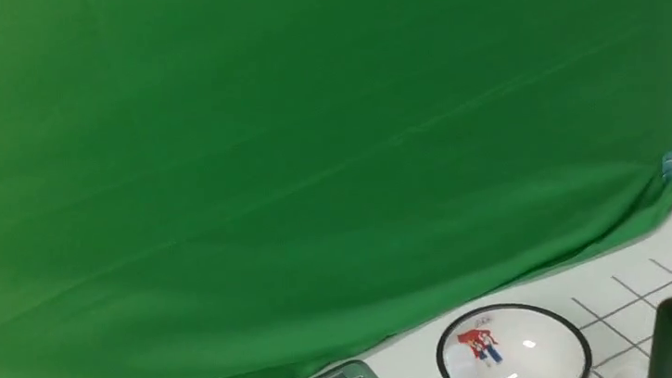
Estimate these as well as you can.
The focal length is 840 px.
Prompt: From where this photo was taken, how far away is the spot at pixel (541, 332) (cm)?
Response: about 65.7 centimetres

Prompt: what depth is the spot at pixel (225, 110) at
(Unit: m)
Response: about 0.571 metres

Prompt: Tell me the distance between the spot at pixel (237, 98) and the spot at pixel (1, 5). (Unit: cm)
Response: about 15.7 centimetres

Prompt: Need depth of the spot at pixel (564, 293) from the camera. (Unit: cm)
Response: about 75.8 centimetres

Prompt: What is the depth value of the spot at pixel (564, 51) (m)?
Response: about 0.707 metres

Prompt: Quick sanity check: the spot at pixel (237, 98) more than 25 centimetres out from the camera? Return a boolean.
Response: true

